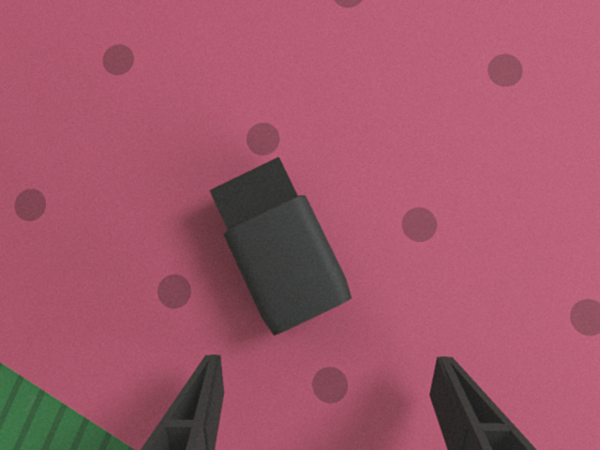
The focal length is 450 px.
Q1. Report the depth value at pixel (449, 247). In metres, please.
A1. 0.145 m

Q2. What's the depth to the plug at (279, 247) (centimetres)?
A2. 13.0 cm

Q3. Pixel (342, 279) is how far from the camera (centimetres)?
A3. 13.1 cm

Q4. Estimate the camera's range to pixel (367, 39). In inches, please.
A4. 6.0 in

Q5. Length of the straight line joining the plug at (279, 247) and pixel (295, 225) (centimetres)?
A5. 0.8 cm

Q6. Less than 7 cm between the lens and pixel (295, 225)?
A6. No

